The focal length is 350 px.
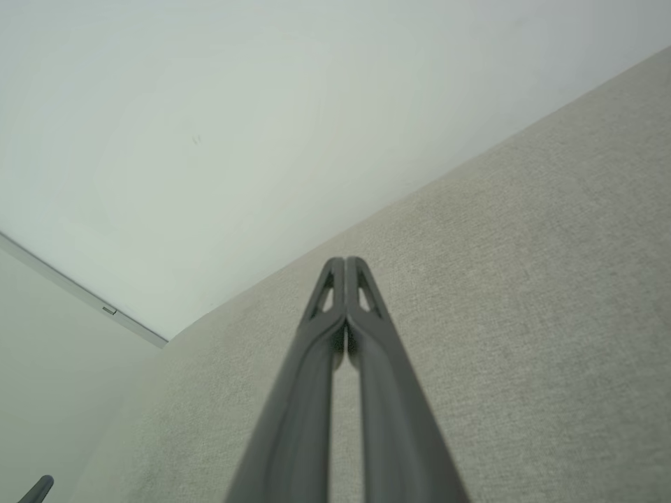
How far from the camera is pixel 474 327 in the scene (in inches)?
9.69

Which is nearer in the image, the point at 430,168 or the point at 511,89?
the point at 511,89

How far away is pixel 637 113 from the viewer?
0.971ft

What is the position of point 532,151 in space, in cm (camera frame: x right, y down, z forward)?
(21.1, -10.7, 35.6)

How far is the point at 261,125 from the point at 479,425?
0.590 metres

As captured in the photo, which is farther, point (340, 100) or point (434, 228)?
point (340, 100)

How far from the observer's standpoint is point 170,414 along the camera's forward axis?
458 mm

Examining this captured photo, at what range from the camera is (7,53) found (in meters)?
0.620

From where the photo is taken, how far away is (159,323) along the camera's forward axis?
1053mm

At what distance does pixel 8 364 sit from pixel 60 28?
857 millimetres

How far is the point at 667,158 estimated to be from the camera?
0.240 m

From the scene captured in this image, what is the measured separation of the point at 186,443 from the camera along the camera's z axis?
385 millimetres

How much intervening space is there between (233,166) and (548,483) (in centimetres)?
67.7

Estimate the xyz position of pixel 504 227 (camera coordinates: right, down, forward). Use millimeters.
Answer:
(149, -21, 296)

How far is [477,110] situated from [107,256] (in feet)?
3.106

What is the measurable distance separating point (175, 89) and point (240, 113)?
0.126 m

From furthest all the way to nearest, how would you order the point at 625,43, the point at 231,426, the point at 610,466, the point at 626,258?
the point at 625,43 → the point at 231,426 → the point at 626,258 → the point at 610,466

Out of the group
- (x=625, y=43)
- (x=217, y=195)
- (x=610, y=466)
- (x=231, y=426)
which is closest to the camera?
(x=610, y=466)

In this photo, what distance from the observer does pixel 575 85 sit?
51.5 centimetres

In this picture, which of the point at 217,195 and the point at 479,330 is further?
the point at 217,195

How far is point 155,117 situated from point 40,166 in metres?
0.353

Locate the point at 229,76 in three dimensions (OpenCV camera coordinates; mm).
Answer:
(-183, -304, 588)

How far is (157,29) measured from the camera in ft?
1.838
